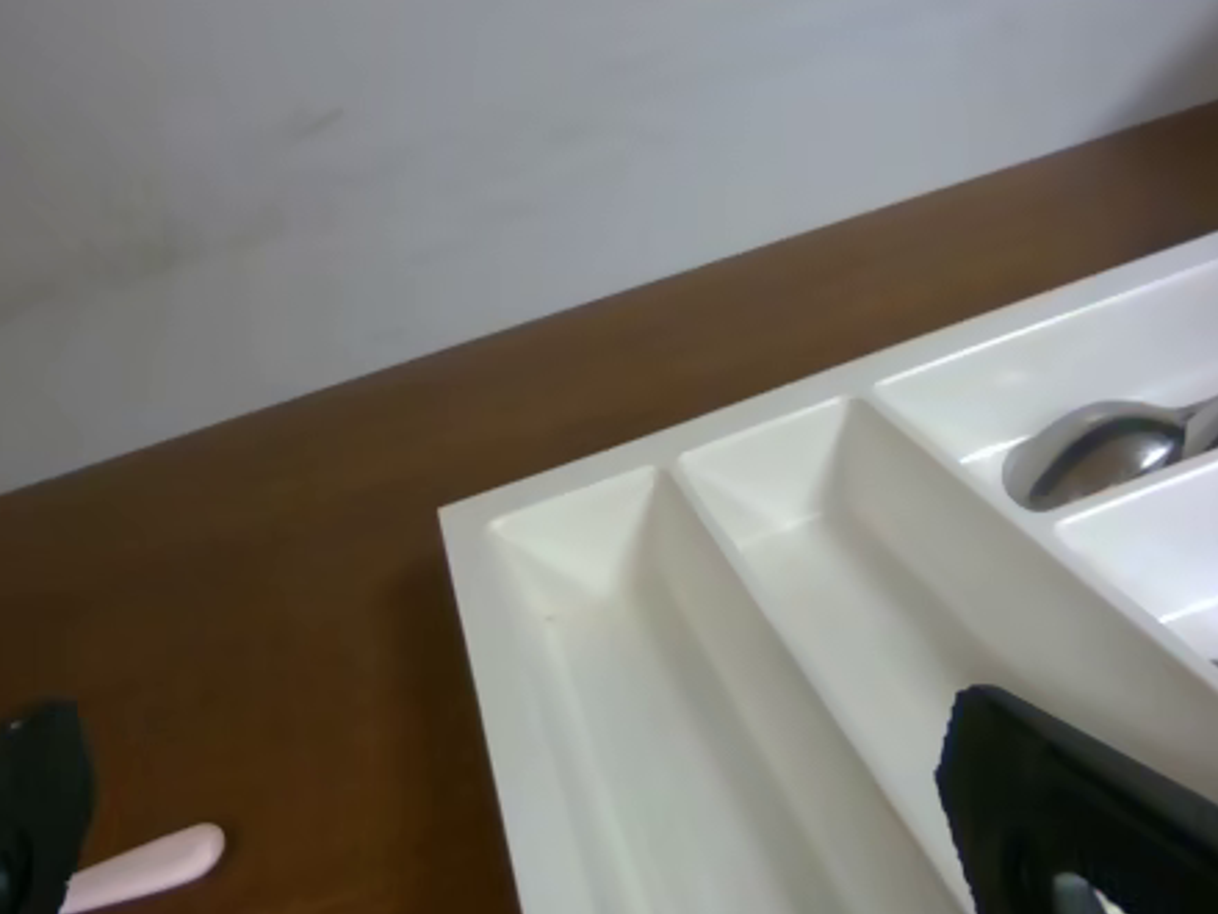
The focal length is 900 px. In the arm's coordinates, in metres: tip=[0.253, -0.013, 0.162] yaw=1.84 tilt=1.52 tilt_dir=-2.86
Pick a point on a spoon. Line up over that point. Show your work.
Spoon: at (1114, 441)
Going straight down, the gripper lands: below the picture
Error right in the picture ~ 0.193 m
Error up in the picture ~ 0.230 m
Picture right, in the arm's axes = (cos(yaw), sin(yaw)) = (cos(1.84), sin(1.84)) = (-0.266, 0.964)
Picture up, in the arm's axes = (-sin(yaw), cos(yaw)) = (-0.964, -0.266)
Move = error right * picture right + error up * picture up = 0.193 * (-0.266, 0.964) + 0.230 * (-0.964, -0.266) = (-0.273, 0.125) m
Target = tip + move = (0.253, -0.013) + (-0.273, 0.125) = (-0.020, 0.112) m
Distance to move = sqrt((-0.273)**2 + 0.125**2) = 0.300 m
Lined up before moving (within 0.02 m)? 0.300 >= 0.02, so no
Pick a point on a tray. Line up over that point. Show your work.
Tray: at (746, 588)
Going straight down, the gripper lands: below the picture
Error right in the picture ~ 0.040 m
Error up in the picture ~ 0.167 m
Picture right, in the arm's axes = (cos(yaw), sin(yaw)) = (cos(1.84), sin(1.84)) = (-0.266, 0.964)
Picture up, in the arm's axes = (-sin(yaw), cos(yaw)) = (-0.964, -0.266)
Move = error right * picture right + error up * picture up = 0.040 * (-0.266, 0.964) + 0.167 * (-0.964, -0.266) = (-0.172, -0.006) m
Target = tip + move = (0.253, -0.013) + (-0.172, -0.006) = (0.081, -0.019) m
Distance to move = sqrt((-0.172)**2 + (-0.006)**2) = 0.172 m
Lined up before moving (within 0.02 m)? 0.172 >= 0.02, so no
